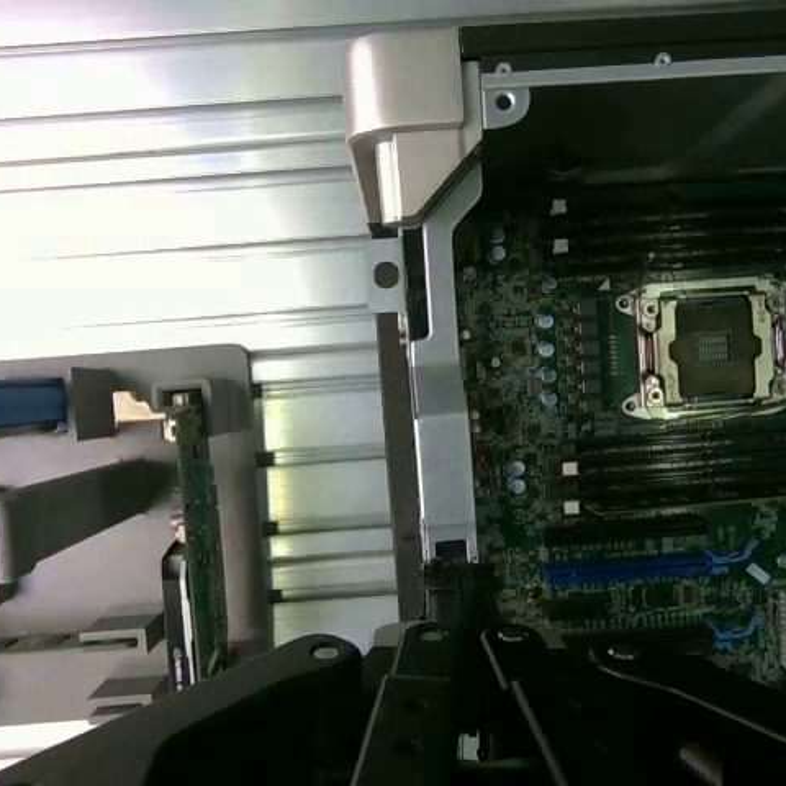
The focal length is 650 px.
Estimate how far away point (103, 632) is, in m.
0.341
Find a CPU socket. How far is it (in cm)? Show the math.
Location: (713, 334)
Opposite edges: (707, 281), (715, 416)
Size in the image = √((715 - 707)² + (416 - 281)²) = 135 px
Physical size ≈ 7.4 cm
Distance from the camera = focal length · physical size / size in the image = 650 · 7.4 / 135 = 35.6 cm
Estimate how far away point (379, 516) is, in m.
0.370
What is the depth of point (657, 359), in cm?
34.7
